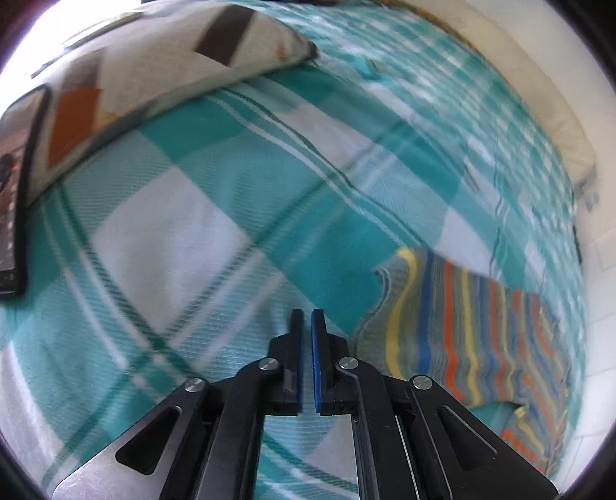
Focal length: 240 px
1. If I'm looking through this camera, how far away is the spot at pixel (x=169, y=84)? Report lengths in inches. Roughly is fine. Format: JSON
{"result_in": 5}
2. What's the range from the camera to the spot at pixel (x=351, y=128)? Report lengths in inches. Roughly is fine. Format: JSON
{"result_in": 9}
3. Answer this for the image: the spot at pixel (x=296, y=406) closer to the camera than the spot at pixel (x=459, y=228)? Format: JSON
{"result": true}
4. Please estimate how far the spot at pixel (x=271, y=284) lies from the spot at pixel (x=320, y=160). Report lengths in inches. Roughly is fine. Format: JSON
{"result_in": 4}
